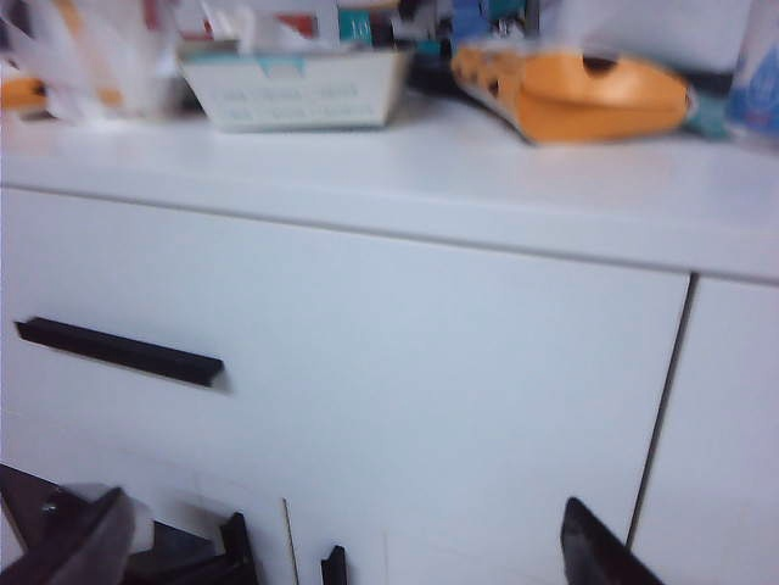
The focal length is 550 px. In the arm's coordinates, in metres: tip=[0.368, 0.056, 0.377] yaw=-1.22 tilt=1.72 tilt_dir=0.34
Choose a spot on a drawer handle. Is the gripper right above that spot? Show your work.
Drawer handle: at (161, 360)
Spot straight below the gripper: (344, 506)
Error right in the image ≈ -0.130 m
Error up in the image ≈ 0.195 m
Image right, in the arm's axes = (cos(yaw), sin(yaw)) = (cos(-1.22), sin(-1.22)) = (0.344, -0.939)
Image up, in the arm's axes = (-sin(yaw), cos(yaw)) = (0.939, 0.344)
Move = error right × image right + error up × image up = -0.130 × (0.344, -0.939) + 0.195 × (0.939, 0.344) = (0.138, 0.189) m
New position = tip + move = (0.368, 0.056) + (0.138, 0.189) = (0.506, 0.245) m
Length of the move = √(0.138² + 0.189²) = 0.234 m
Lined up (within 0.02 m)? 0.234 ≥ 0.02, so no
